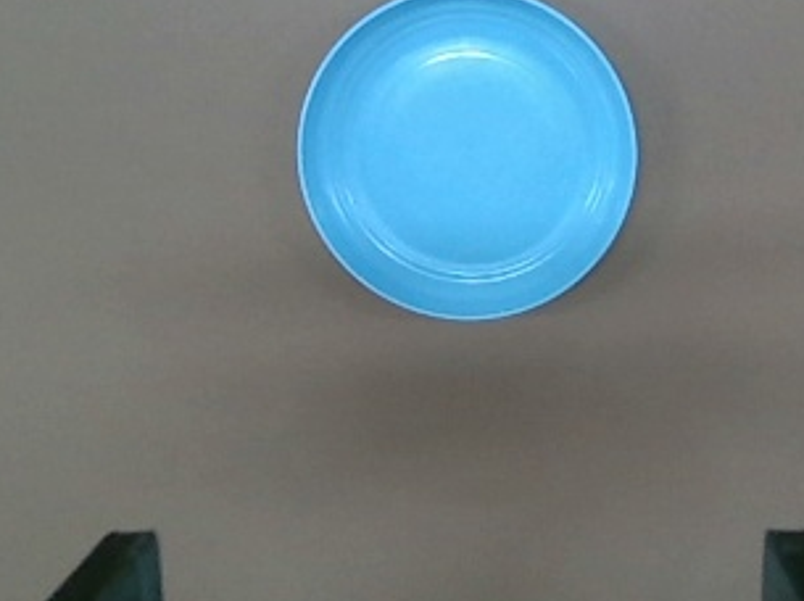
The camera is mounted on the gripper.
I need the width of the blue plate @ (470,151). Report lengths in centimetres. 19.8 centimetres, roughly.
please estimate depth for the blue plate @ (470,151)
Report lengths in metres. 0.612 metres.
